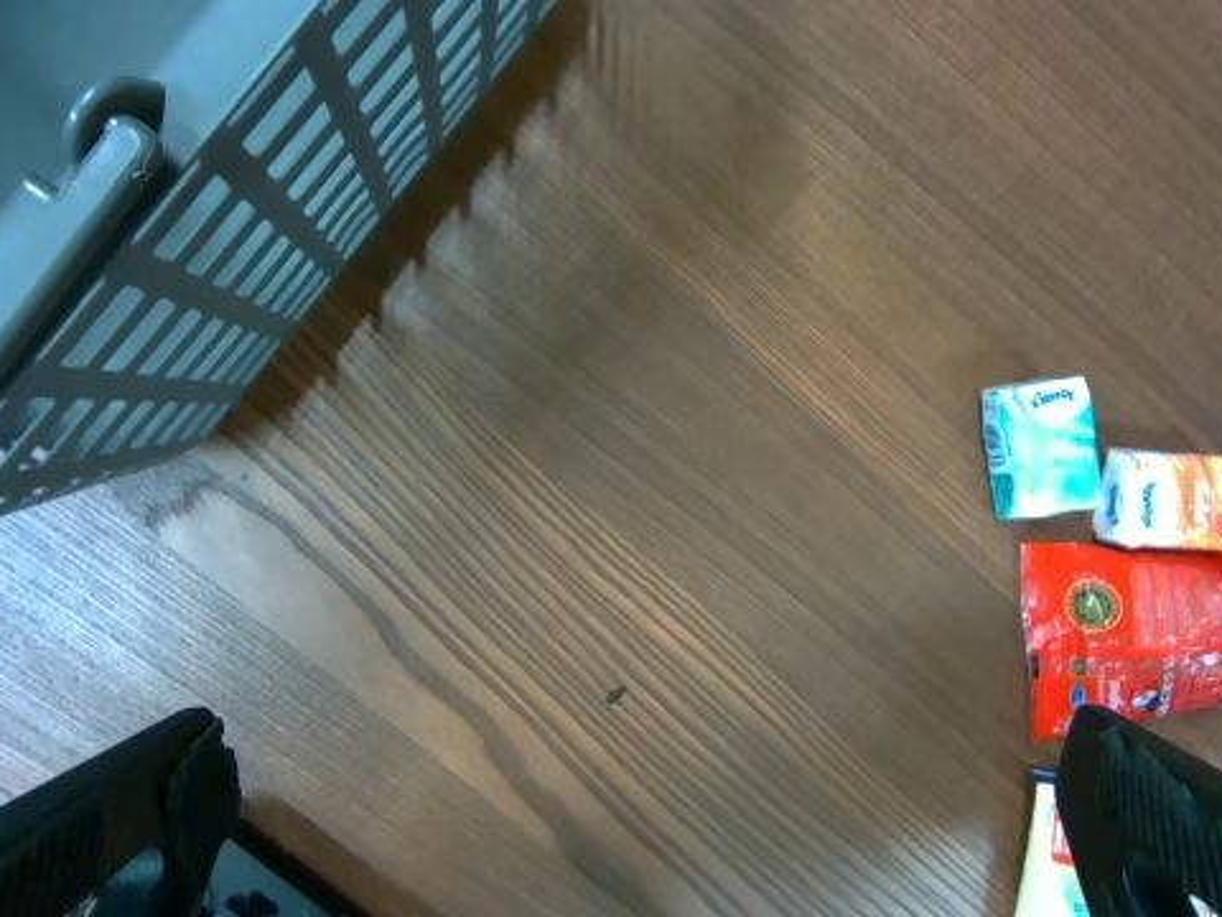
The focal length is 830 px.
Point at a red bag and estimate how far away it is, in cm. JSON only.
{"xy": [1159, 627], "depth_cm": 44.6}
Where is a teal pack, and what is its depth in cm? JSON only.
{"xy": [1034, 411], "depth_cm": 43.8}
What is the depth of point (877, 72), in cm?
45.4
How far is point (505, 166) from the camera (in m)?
0.430
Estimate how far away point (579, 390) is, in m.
0.436
